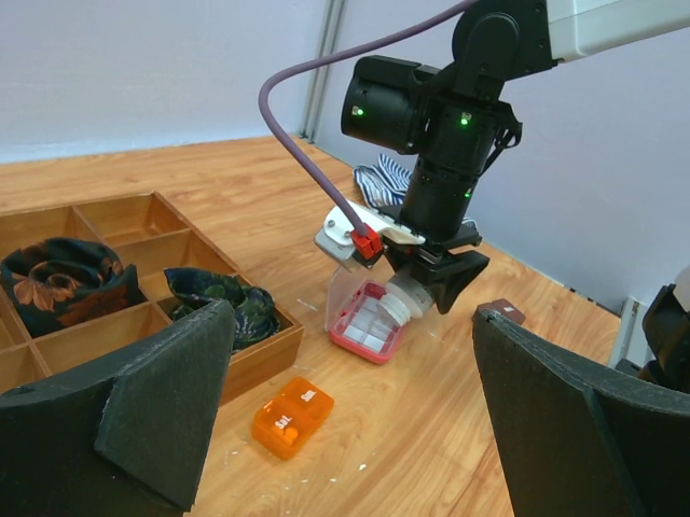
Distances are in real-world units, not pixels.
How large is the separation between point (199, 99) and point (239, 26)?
14.2cm

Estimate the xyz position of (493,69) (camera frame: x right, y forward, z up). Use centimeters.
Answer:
(10.2, 30.1, 13.9)

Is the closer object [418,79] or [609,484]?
[609,484]

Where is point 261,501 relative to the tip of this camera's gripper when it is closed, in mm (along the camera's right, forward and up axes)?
(-60, 132, -143)

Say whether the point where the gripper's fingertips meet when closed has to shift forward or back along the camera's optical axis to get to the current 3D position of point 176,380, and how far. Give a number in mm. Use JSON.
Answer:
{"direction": "back", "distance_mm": 45}

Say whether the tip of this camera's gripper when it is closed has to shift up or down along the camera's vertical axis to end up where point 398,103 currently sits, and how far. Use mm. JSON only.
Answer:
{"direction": "up", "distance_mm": 147}

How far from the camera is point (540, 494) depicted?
9.4 centimetres

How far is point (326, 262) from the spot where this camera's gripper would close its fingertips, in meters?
0.393

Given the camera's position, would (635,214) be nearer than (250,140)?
Yes

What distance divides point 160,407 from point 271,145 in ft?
2.534

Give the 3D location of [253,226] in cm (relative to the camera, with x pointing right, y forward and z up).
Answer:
(-13.1, 56.4, 4.8)

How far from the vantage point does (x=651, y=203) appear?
0.637 m

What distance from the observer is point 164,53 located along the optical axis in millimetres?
639

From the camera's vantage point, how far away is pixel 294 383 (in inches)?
13.44

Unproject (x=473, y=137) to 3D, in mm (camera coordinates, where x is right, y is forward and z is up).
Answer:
(97, 333, 99)

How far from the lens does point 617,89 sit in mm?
621

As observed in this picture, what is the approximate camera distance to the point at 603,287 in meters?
0.713

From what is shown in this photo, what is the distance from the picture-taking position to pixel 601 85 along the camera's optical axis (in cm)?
63.1

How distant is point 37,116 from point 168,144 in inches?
7.92

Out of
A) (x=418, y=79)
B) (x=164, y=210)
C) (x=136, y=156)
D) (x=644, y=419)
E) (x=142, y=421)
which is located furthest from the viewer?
(x=136, y=156)

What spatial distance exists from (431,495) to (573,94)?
627mm

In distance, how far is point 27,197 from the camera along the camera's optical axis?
1.585 ft

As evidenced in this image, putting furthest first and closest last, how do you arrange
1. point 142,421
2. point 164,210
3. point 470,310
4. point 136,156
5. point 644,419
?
point 136,156
point 470,310
point 164,210
point 142,421
point 644,419

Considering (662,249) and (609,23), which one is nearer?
(609,23)

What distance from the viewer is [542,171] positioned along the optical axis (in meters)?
0.716

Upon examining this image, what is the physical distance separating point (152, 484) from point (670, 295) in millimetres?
455

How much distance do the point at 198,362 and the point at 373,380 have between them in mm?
297
